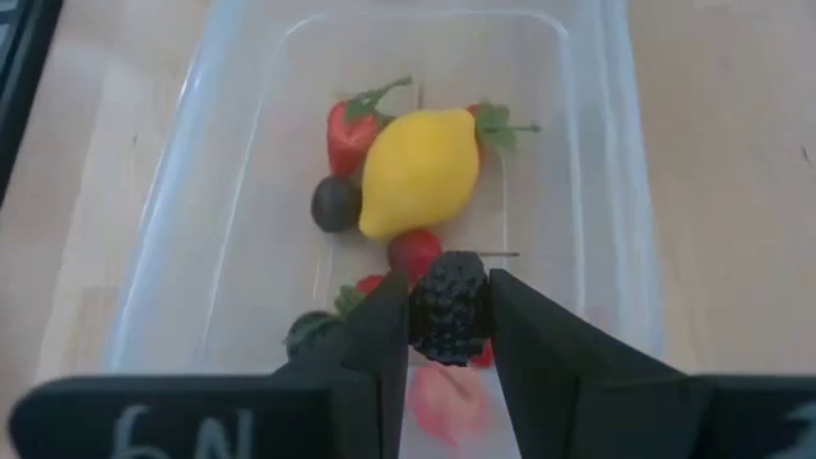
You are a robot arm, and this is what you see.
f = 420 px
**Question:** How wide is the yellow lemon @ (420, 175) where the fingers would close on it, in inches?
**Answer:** 1.7

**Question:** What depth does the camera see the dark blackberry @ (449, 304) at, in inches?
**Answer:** 3.6

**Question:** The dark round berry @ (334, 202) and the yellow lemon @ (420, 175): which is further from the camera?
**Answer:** dark round berry

